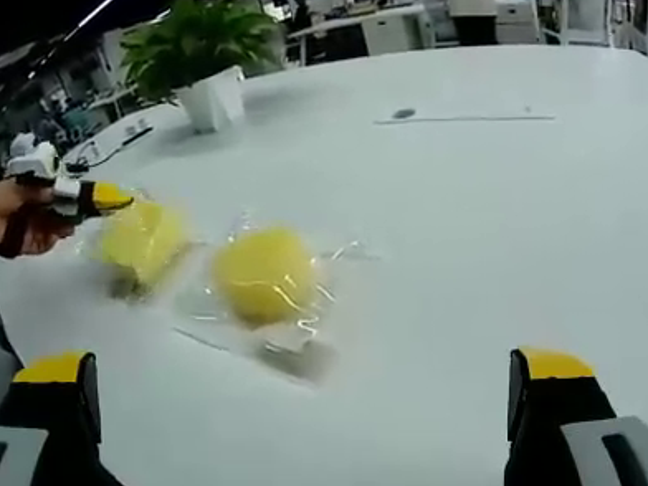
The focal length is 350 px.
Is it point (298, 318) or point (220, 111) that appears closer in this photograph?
point (298, 318)

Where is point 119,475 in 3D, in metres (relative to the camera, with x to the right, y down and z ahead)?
(-0.137, 0.170, 0.173)

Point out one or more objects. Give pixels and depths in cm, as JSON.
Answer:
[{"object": "white tabletop", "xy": [566, 243], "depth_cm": 24.4}]

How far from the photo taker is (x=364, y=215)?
356 millimetres

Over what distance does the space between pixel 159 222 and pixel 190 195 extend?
0.154 metres

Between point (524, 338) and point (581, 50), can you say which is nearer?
point (524, 338)

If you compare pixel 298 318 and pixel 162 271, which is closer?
pixel 298 318

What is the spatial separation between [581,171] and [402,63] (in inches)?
28.88

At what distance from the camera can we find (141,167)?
729mm

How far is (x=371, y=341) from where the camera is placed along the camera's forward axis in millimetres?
235

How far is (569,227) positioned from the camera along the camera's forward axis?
0.839 ft

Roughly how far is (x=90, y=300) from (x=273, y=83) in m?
1.016

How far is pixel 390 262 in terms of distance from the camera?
29.3cm

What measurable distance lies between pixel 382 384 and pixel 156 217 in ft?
0.993

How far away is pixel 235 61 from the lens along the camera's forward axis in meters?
0.680

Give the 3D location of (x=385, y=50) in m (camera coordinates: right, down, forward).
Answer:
(0.593, -1.739, 2.804)

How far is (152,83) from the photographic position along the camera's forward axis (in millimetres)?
674

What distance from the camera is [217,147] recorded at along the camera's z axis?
674 mm
